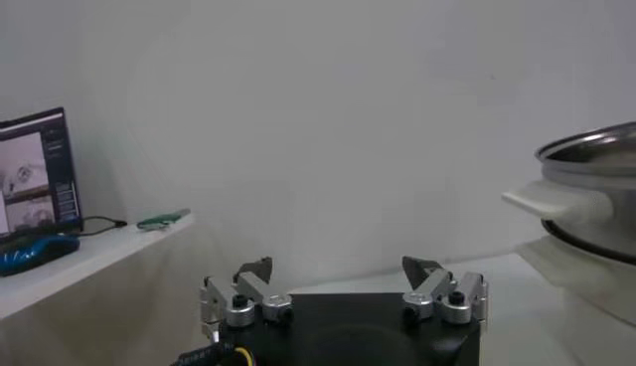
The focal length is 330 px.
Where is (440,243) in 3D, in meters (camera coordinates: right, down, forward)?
(0.234, 0.112, 0.638)

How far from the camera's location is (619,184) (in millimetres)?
228

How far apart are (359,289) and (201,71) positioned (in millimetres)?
542

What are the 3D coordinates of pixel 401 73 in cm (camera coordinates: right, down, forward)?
(15.0, -20.9, 60.4)

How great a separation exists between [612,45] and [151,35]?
0.86 metres

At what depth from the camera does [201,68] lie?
2.216 feet

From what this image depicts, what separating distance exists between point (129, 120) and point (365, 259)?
1.960 ft

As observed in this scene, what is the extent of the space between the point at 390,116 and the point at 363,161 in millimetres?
99

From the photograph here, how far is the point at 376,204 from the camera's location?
0.65 metres

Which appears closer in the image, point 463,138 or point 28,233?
point 463,138

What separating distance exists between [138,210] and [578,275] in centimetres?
79.9

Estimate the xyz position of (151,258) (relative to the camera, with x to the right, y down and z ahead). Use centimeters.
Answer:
(-40.0, 16.9, 76.5)

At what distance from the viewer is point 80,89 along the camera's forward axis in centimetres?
73.3

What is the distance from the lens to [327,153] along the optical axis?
65.3 cm

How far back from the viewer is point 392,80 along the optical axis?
60.9 centimetres

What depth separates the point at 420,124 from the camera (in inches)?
24.09

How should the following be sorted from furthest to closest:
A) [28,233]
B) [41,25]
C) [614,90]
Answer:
[41,25]
[28,233]
[614,90]

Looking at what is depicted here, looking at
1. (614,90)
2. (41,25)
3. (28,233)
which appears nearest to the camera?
(614,90)

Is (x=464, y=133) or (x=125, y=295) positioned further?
(x=125, y=295)

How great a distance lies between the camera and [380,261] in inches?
26.14

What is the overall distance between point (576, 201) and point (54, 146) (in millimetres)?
852

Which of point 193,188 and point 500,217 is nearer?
point 500,217

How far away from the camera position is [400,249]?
0.65 metres
